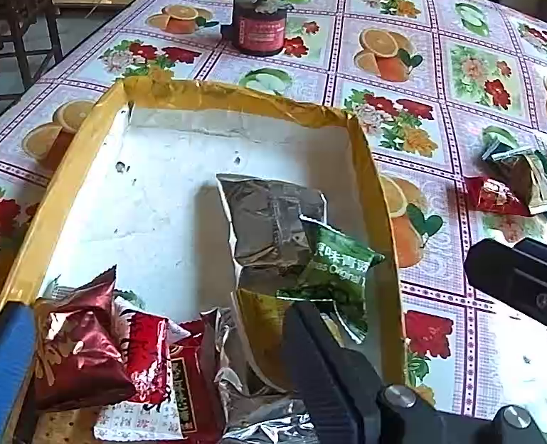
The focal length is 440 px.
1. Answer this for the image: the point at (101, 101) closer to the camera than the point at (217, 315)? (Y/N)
N.
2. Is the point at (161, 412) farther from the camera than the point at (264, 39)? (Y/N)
N.
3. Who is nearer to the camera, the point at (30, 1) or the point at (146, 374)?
The point at (146, 374).
